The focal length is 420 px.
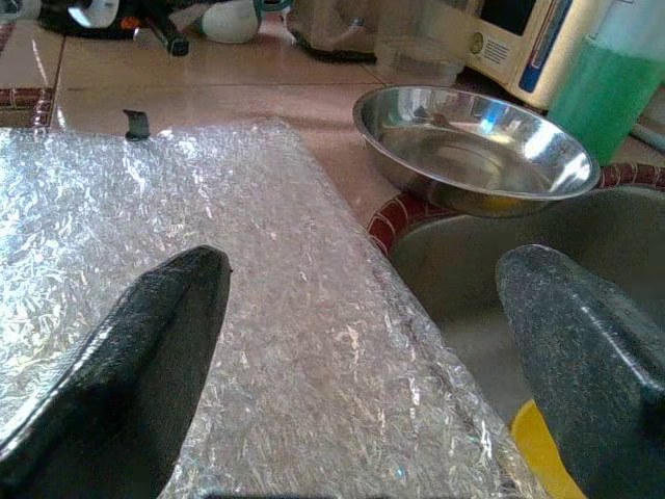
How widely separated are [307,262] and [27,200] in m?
0.136

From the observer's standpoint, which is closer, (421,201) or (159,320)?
(159,320)

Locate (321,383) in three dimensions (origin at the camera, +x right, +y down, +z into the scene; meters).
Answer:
(-0.004, 0.046, 0.139)

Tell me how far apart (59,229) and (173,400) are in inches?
5.93

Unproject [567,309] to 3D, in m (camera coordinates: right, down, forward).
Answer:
(0.041, 0.011, 0.073)

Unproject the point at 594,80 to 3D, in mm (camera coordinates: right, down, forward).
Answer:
(189, -117, 297)

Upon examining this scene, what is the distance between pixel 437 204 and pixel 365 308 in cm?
10.9

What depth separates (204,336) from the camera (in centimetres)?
8.2

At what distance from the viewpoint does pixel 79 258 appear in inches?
6.67

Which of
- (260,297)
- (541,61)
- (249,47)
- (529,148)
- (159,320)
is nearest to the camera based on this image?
(159,320)

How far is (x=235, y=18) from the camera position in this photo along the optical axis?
16.70 inches

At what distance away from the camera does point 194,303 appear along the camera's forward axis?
0.254 ft

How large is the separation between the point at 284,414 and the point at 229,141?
0.592 ft

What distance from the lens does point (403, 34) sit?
0.407 metres

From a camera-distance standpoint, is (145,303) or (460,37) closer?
(145,303)

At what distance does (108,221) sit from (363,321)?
0.404 ft

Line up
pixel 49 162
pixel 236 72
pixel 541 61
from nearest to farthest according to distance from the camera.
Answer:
pixel 49 162 → pixel 541 61 → pixel 236 72

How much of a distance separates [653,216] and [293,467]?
1.210 ft

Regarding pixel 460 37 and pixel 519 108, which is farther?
pixel 460 37

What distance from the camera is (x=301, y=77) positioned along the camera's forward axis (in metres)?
0.399

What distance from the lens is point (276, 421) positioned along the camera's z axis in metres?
0.128

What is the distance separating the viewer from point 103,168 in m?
0.220

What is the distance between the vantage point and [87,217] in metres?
0.189
